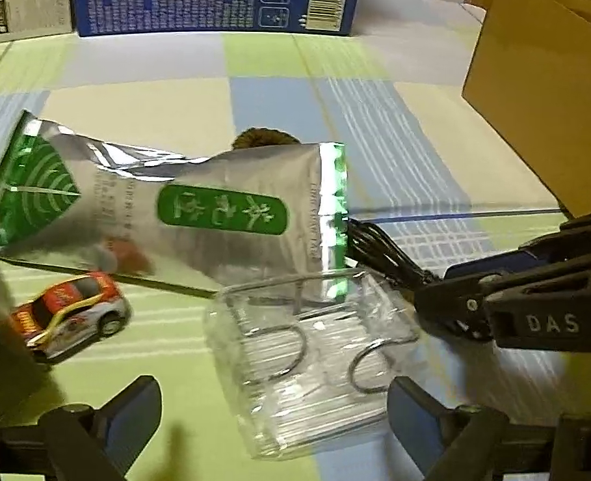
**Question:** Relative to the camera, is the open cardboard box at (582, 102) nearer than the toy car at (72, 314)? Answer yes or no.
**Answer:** No

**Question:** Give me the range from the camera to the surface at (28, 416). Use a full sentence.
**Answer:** From where the picture was taken, the surface at (28, 416) is about 7 in away.

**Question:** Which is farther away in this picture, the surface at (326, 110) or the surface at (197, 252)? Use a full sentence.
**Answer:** Out of the surface at (326, 110) and the surface at (197, 252), the one further from the camera is the surface at (326, 110).

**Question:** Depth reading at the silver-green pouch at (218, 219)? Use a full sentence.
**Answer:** The camera sees the silver-green pouch at (218, 219) at a depth of 9 in.

